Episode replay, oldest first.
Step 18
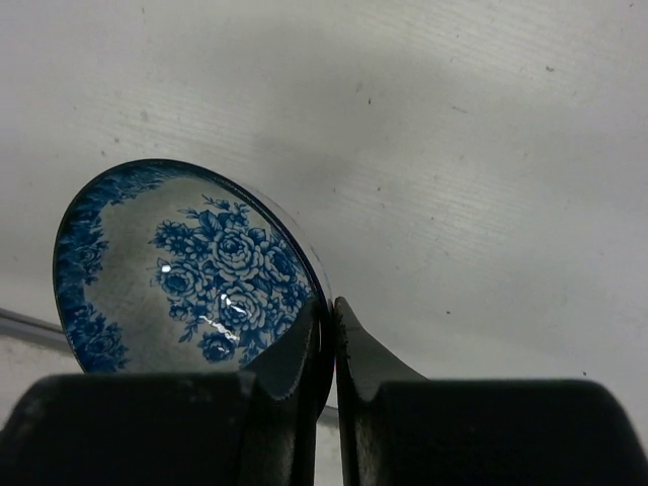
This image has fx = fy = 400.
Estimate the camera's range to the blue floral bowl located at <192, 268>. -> 18.2 cm
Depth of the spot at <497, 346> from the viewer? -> 31.7 cm
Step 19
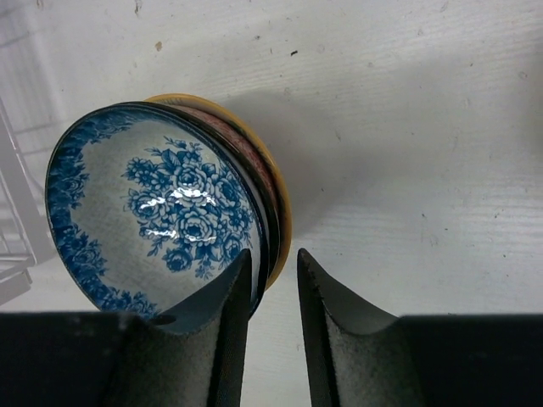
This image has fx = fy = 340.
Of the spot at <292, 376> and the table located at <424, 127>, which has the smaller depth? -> the table located at <424, 127>
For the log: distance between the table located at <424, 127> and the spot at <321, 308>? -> 12.9 cm
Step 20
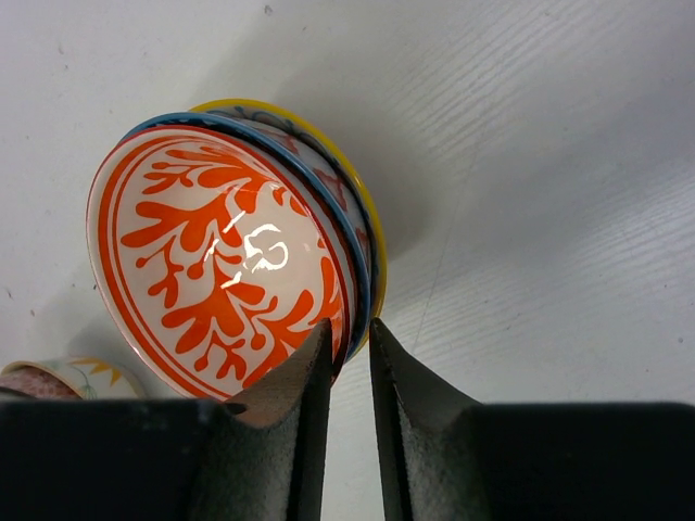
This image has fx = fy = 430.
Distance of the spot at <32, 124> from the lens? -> 27.4 cm
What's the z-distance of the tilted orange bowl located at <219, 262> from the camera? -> 19.8 cm
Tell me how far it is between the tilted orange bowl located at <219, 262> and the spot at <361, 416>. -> 12.8 cm
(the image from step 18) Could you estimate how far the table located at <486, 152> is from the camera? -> 25.2 cm
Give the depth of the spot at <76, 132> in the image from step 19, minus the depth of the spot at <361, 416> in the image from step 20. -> -10.9 cm
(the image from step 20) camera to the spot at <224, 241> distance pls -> 19.4 cm
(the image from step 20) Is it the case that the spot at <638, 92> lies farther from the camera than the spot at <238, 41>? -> no
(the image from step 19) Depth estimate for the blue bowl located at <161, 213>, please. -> 19.8 cm
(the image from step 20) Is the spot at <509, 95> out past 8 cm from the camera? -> yes
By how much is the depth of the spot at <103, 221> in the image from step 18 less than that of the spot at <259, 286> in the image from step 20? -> 3.8 cm
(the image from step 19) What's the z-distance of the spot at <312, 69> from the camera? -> 18.4 cm
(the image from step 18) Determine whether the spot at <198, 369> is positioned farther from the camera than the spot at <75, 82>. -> no
